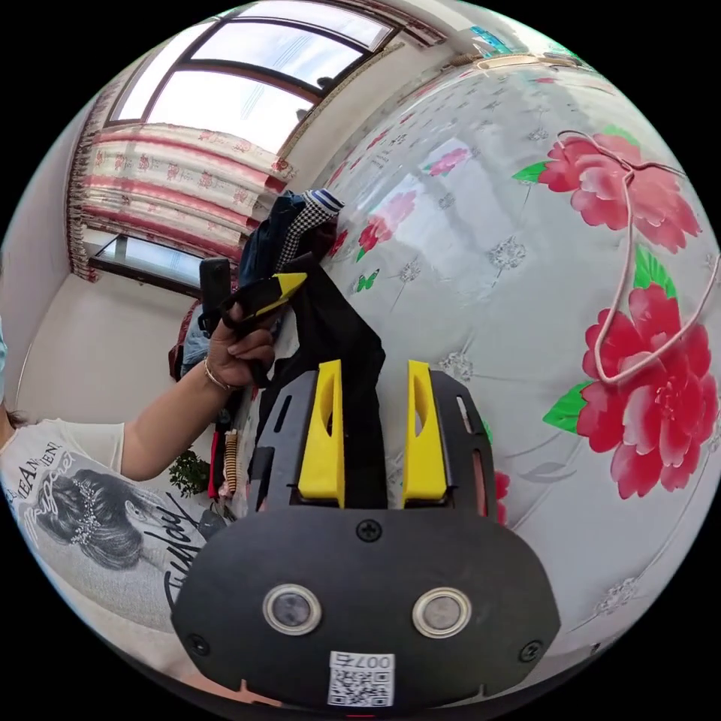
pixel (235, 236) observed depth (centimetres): 142
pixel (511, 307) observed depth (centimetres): 14
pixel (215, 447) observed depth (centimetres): 92
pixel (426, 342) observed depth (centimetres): 20
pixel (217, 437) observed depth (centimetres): 95
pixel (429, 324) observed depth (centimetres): 20
